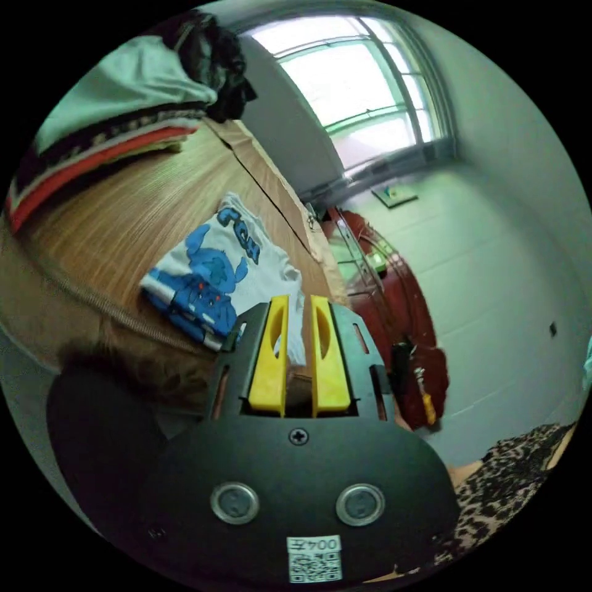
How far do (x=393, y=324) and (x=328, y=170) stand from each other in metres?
2.356

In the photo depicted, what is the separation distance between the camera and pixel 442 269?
1334 millimetres

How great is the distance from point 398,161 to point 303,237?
2437 millimetres

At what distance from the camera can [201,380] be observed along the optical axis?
21.6 cm

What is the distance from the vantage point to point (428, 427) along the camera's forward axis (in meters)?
0.762

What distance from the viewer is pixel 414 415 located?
83.8 centimetres

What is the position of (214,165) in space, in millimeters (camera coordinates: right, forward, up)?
(-270, 425, 440)

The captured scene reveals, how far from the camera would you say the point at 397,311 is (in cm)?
137.5

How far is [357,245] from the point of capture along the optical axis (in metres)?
1.735

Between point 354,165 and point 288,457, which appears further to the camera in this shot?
point 354,165

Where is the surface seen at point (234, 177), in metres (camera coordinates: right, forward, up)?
(-0.238, 0.532, 0.461)

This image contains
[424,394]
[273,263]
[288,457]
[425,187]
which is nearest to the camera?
[288,457]

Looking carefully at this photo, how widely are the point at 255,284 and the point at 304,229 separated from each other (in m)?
1.159

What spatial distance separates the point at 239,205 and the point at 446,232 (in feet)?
7.058

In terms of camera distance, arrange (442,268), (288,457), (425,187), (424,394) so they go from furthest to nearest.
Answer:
1. (425,187)
2. (442,268)
3. (424,394)
4. (288,457)

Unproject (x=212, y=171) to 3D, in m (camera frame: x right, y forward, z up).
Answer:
(-0.259, 0.402, 0.390)

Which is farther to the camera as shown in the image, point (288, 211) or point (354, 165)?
point (354, 165)

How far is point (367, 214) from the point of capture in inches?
84.71

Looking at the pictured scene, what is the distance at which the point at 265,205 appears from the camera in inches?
28.90

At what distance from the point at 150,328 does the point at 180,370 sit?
70 millimetres

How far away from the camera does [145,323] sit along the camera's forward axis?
0.154 m

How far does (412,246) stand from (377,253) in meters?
0.442

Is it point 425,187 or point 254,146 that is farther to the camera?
point 425,187
